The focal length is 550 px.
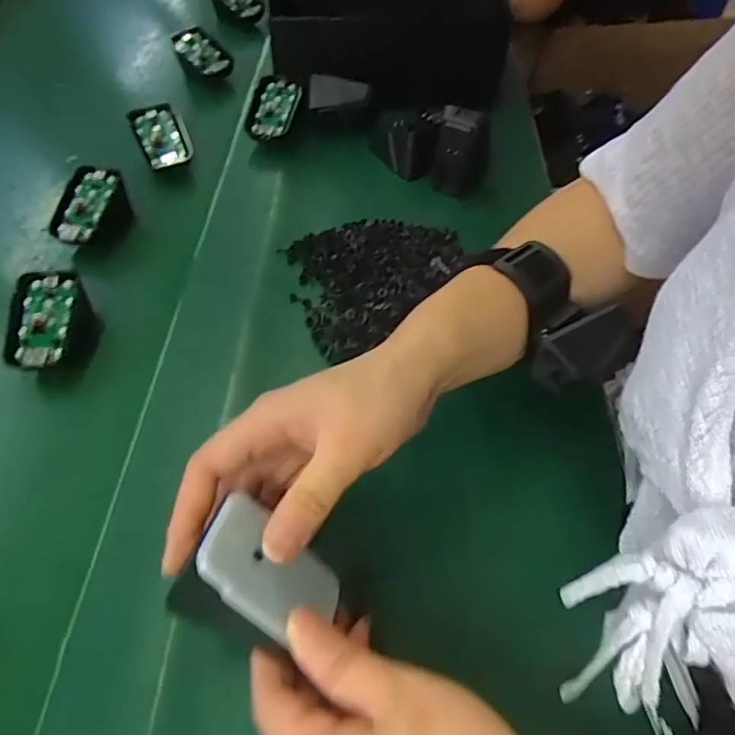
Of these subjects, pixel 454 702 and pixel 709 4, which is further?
pixel 709 4

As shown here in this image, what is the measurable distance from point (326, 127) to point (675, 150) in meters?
0.335

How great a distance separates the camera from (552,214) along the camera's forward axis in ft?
1.149

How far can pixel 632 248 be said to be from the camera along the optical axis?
0.314 metres

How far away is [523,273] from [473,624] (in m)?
0.193

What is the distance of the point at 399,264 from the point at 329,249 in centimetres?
5.7

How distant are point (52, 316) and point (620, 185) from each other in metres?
0.361

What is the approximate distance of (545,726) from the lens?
267 mm

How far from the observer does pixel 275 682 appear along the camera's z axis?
0.217m

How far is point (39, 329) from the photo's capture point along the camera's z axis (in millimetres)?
368

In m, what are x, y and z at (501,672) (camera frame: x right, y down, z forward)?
(0.069, 0.157, 0.285)

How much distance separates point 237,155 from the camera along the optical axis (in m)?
0.504

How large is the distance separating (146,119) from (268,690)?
47.8 cm

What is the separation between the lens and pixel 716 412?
0.582 feet

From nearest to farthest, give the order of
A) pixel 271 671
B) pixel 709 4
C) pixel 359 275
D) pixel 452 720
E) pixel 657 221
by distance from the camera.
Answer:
pixel 452 720 < pixel 271 671 < pixel 657 221 < pixel 359 275 < pixel 709 4

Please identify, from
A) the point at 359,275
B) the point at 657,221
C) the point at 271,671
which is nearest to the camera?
the point at 271,671

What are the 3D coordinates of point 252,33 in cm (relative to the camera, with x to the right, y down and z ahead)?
(-14.2, -41.5, 68.7)

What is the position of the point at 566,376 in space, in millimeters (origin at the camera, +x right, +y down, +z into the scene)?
(104, 5, 289)

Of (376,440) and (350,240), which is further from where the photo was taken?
(350,240)

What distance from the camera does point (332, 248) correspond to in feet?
1.402

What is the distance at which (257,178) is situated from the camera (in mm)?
510

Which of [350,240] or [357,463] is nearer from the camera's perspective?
[357,463]

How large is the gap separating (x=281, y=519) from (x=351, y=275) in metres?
0.228
